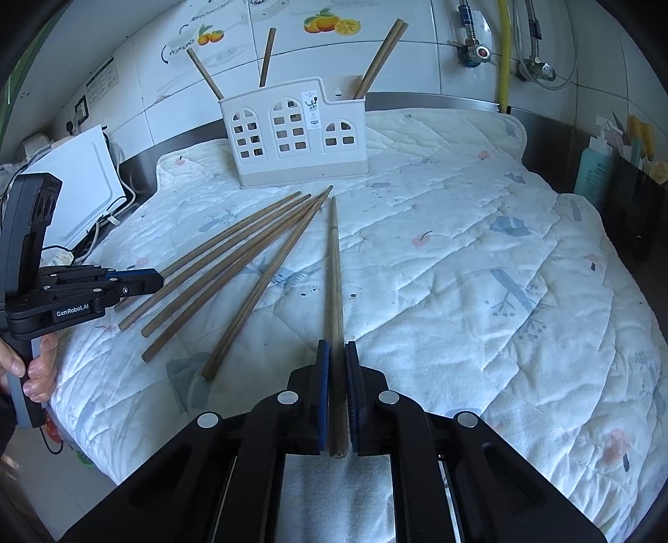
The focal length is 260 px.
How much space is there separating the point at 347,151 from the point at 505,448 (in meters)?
0.333

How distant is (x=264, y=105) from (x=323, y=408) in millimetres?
331

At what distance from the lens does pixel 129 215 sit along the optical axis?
1.453 feet

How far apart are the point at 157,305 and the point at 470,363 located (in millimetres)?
228

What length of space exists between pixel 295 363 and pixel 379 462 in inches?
2.60

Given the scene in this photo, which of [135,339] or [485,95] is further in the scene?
[485,95]

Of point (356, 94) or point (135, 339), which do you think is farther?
point (356, 94)

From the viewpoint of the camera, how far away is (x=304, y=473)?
0.086 metres

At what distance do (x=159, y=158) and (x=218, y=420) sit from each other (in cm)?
67.1

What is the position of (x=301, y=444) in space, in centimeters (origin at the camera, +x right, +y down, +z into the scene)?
(-0.9, 4.7, 6.4)

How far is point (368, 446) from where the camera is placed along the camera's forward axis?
2.51 inches

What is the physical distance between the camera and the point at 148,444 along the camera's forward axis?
0.307 feet

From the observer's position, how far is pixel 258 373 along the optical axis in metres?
0.127

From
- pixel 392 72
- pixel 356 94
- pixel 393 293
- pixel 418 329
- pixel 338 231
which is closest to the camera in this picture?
pixel 418 329

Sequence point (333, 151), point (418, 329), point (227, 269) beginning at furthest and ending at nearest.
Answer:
point (333, 151)
point (227, 269)
point (418, 329)

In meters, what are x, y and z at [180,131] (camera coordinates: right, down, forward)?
(-0.355, -0.354, 0.441)

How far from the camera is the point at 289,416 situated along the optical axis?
72 mm

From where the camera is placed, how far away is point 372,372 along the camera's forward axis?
96mm

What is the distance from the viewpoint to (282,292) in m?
0.171

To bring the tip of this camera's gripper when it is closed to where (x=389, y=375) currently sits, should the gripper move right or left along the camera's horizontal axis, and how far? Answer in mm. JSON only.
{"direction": "right", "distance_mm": 26}

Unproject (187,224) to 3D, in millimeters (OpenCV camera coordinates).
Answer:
(-186, -76, 285)

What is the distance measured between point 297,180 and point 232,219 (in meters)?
0.111

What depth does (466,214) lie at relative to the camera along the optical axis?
0.723 feet

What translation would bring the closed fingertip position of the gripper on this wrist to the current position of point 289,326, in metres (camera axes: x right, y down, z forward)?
(-0.027, -0.011, 0.019)

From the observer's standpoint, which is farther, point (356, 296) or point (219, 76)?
point (219, 76)

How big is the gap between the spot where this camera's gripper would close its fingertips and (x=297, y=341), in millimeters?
25

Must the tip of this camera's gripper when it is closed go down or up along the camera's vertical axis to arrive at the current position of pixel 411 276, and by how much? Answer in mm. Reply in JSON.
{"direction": "up", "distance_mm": 42}
